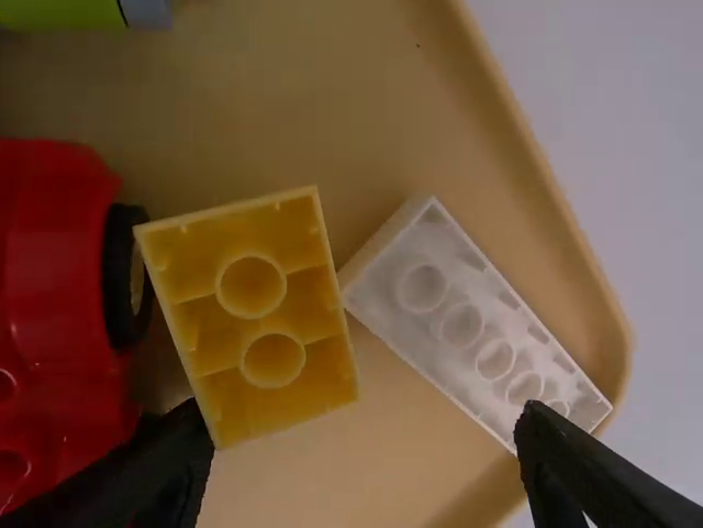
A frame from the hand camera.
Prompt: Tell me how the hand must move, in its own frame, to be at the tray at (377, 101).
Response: 0.3 centimeters to the right; 6.4 centimeters up; 3.5 centimeters forward

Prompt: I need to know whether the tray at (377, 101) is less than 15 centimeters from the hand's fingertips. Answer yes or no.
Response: yes

